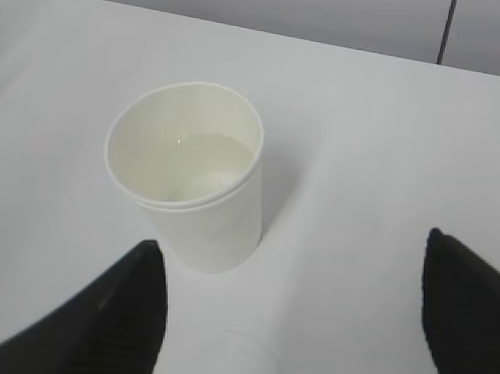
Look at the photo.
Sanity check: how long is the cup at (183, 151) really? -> 0.097 m
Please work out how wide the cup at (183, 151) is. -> 0.068 m
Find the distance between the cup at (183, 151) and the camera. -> 0.288 m
